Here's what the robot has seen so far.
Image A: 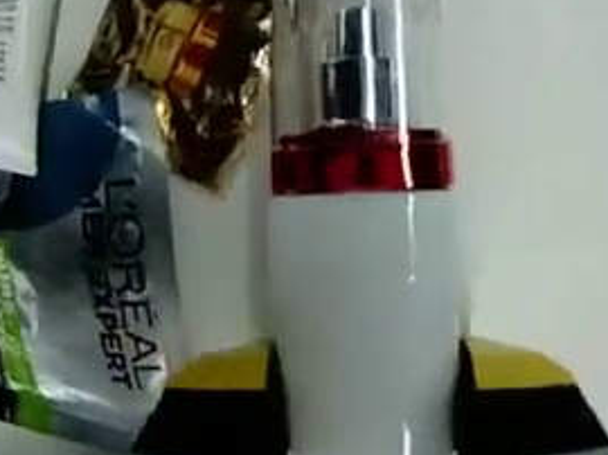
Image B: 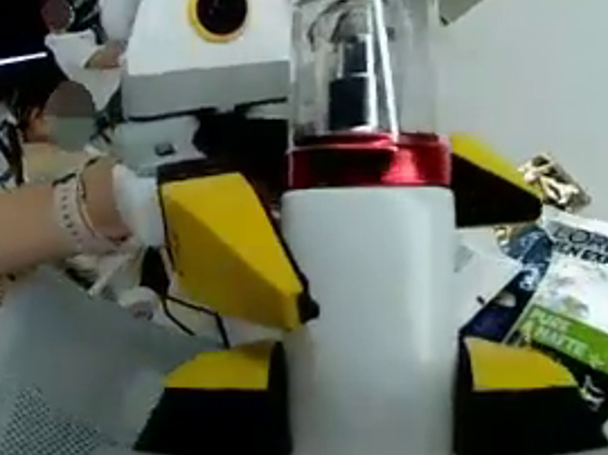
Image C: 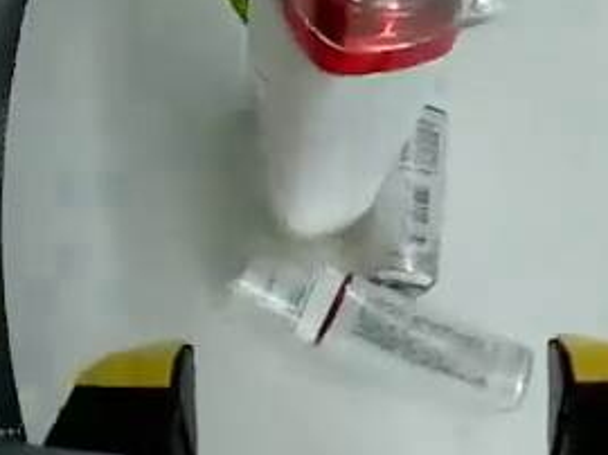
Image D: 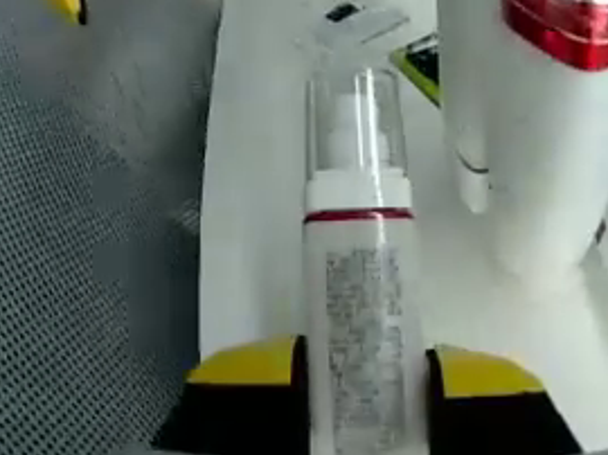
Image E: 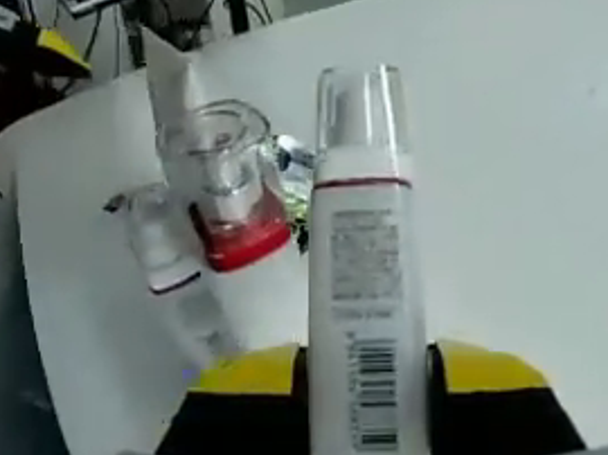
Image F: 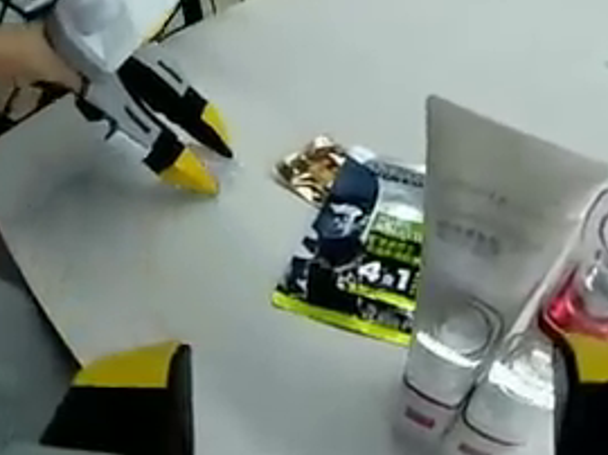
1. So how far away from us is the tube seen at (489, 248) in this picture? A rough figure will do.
15 cm
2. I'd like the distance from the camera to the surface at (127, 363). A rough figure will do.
11 cm
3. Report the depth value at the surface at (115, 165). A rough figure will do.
41 cm
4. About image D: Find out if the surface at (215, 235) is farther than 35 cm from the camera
no
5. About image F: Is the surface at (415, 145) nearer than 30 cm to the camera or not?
no
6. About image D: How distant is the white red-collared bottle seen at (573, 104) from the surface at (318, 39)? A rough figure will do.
25 cm
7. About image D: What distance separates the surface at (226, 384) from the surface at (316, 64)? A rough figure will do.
26 cm
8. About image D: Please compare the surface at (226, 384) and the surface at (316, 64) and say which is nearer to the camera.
the surface at (226, 384)
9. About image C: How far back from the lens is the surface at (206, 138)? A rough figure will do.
22 cm
